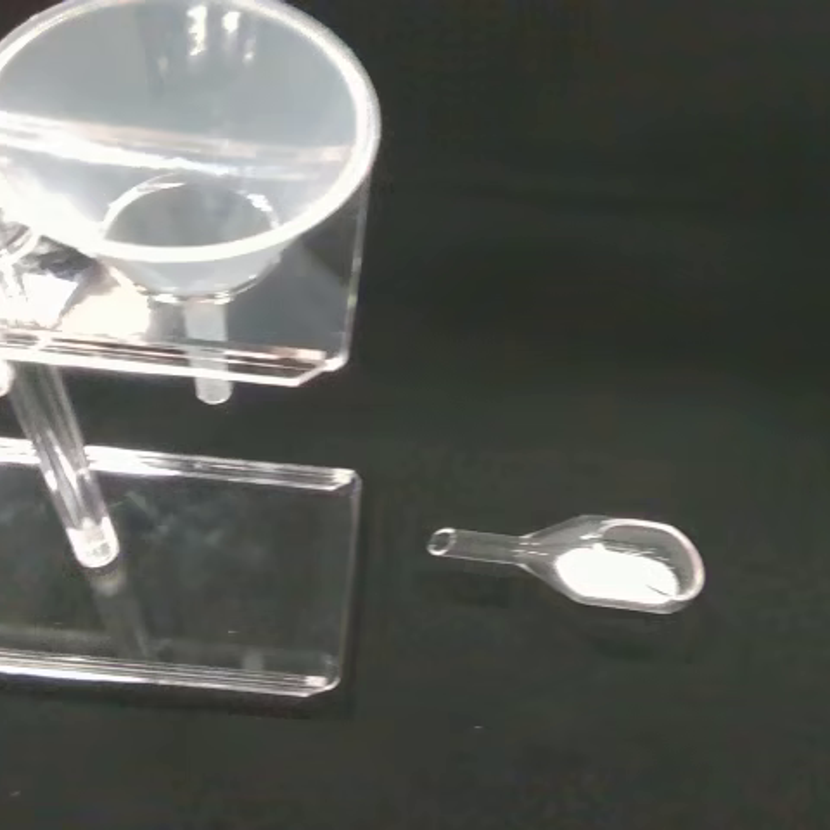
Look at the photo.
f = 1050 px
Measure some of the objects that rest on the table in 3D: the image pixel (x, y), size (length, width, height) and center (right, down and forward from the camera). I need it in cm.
- clear glass scoop: [628, 564]; [10.6, 3.0, 2.0]; [6.0, 5.8, 41.8] cm

